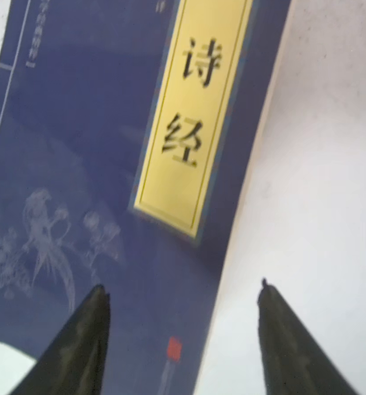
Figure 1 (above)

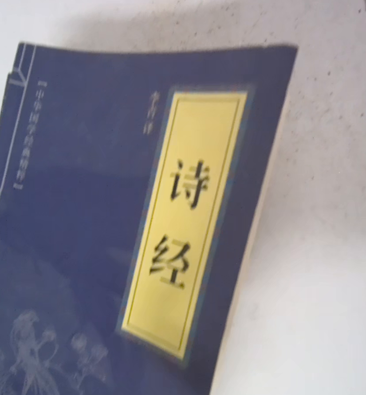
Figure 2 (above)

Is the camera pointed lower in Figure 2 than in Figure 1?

No.

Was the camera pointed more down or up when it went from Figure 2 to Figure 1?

Down.

